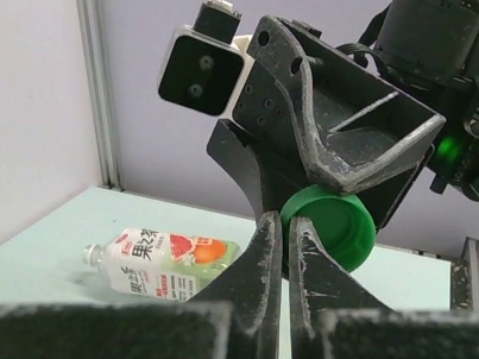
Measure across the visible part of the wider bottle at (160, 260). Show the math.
True size ~ 8.5 cm
Endpoints: (155, 296), (164, 234)
Size in the image = sqrt((164 - 155)**2 + (296 - 234)**2) = 63 px
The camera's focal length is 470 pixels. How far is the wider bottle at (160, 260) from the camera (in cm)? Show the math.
Distance = focal length * true size / size in the image = 470 * 8.5 / 63 = 63.4 cm
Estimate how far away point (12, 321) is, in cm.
3.4
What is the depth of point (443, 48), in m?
0.267
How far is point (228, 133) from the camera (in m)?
0.242
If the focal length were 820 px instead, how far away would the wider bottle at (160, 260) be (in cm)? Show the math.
Distance = focal length * true size / size in the image = 820 * 8.5 / 63 = 110.6 cm
